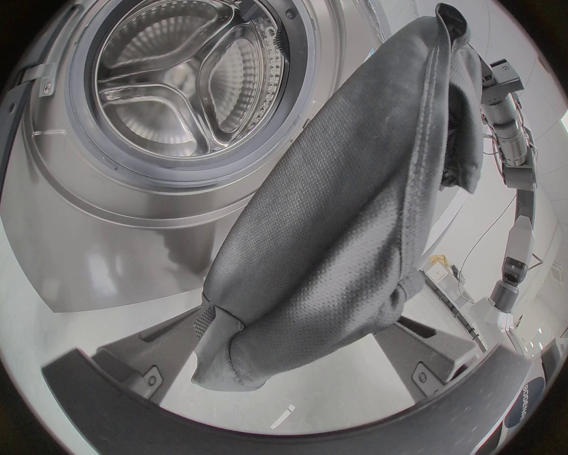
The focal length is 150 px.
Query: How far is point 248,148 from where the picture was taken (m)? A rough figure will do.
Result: 0.26 meters
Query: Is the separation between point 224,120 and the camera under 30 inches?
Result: yes
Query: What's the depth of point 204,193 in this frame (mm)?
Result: 224 millimeters
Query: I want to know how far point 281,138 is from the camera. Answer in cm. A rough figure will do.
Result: 25 centimeters
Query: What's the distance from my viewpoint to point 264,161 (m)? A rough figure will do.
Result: 0.26 meters
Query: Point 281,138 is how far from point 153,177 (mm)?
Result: 210 millimeters
